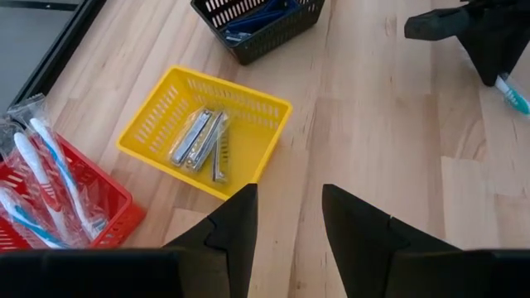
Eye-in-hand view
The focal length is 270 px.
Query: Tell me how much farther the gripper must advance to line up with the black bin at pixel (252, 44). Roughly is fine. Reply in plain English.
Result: Moving straight along its axis, the tool tip reaches the level of the black bin at pixel (252, 44) after 26 cm.
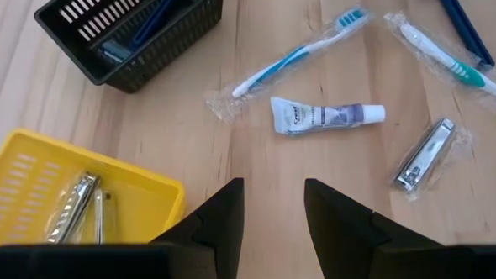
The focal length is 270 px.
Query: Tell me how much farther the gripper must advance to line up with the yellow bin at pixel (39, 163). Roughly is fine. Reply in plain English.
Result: Moving straight along its axis, the tool tip reaches the level of the yellow bin at pixel (39, 163) after 12 cm.
